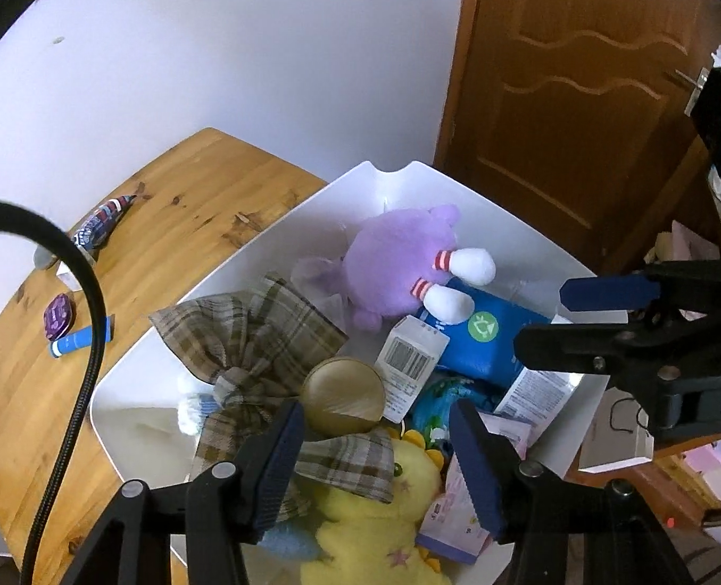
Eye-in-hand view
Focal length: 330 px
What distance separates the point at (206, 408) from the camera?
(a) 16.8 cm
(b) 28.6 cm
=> a
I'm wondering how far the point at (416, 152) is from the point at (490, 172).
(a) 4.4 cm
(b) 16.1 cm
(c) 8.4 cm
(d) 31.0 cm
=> d
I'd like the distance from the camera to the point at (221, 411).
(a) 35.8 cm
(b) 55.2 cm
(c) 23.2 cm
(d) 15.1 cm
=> d
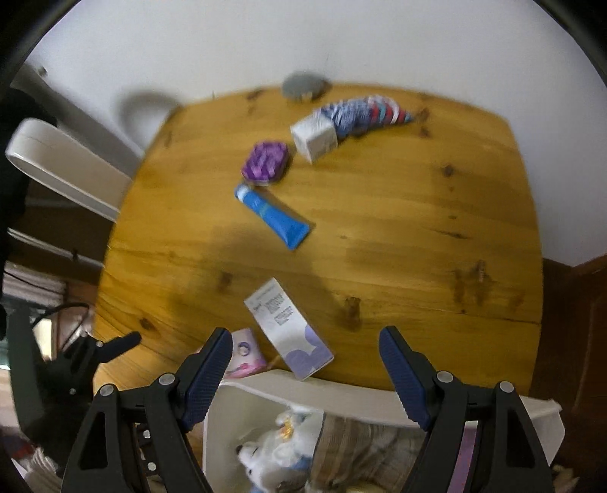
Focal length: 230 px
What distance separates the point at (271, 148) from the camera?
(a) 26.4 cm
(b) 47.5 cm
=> a
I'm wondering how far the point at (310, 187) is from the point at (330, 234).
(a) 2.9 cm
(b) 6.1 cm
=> b
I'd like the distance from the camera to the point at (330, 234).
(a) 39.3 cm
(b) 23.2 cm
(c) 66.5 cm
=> b
